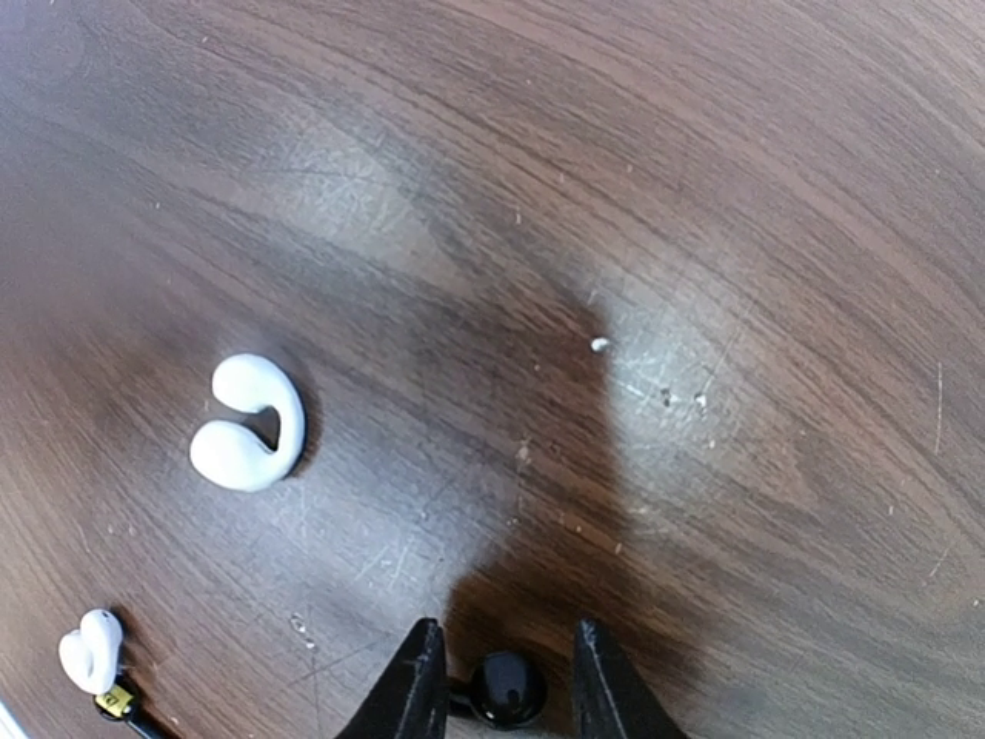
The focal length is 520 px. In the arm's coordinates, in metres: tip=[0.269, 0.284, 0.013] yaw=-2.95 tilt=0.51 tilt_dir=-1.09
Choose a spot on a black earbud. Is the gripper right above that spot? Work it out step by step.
Black earbud: at (504, 693)
Going straight down, the gripper lands at: (511, 637)
Error right in the picture ≈ -0.001 m
Error up in the picture ≈ -0.013 m
Picture right, in the arm's axes = (cos(yaw), sin(yaw)) = (cos(-2.95), sin(-2.95)) = (-0.982, -0.190)
Picture up, in the arm's axes = (-sin(yaw), cos(yaw)) = (0.190, -0.982)
Move = error right × picture right + error up × picture up = -0.001 × (-0.982, -0.190) + (-0.013) × (0.190, -0.982) = (-0.001, 0.013) m
Goal = tip + move = (0.269, 0.284) + (-0.001, 0.013) = (0.268, 0.297) m
Length of the move = √((-0.001)² + 0.013²) = 0.013 m
Lined up (within 0.02 m)? 0.013 < 0.02, so yes
